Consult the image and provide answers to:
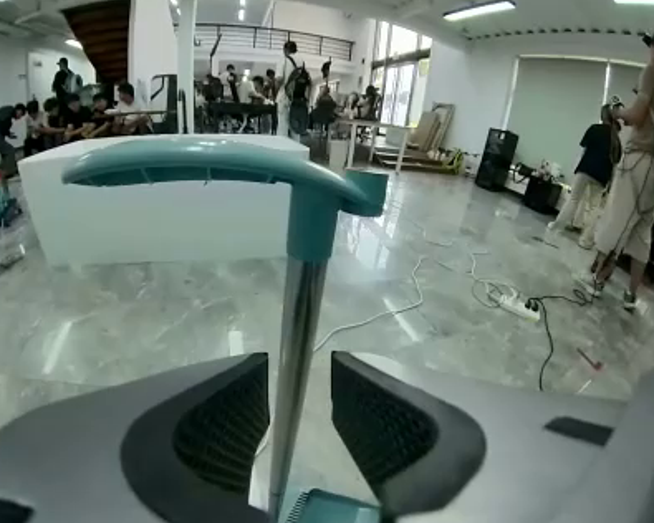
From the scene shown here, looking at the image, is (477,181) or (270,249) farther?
(477,181)

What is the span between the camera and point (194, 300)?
3.234ft

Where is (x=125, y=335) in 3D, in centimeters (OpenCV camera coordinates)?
(-74.0, 29.5, 75.9)

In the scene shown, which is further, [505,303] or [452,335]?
[505,303]

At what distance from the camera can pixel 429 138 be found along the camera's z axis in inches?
208.81

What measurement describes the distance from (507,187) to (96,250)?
5651 mm

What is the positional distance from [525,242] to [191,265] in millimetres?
2757

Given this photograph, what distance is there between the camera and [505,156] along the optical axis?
366.5 centimetres

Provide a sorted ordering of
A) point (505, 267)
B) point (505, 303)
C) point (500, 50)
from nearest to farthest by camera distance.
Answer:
1. point (505, 303)
2. point (505, 267)
3. point (500, 50)

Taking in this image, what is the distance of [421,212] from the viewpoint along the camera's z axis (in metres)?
2.387

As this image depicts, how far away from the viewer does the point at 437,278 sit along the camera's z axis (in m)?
1.392

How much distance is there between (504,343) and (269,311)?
1033 millimetres

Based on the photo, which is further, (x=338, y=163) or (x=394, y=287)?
(x=338, y=163)

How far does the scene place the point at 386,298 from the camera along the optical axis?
47.00 inches

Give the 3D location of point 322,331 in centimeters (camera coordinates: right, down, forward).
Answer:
(-1.8, 27.5, 96.7)

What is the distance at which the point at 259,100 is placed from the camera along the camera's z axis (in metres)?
3.819

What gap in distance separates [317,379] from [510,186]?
5022mm

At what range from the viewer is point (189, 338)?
820 mm

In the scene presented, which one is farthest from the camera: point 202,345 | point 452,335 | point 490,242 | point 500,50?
point 500,50

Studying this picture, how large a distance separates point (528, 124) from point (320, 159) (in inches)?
152.99

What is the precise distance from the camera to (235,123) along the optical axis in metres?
3.575

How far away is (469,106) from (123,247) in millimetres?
6075

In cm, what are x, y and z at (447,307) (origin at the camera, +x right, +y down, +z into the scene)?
(59.4, 23.1, 118.6)
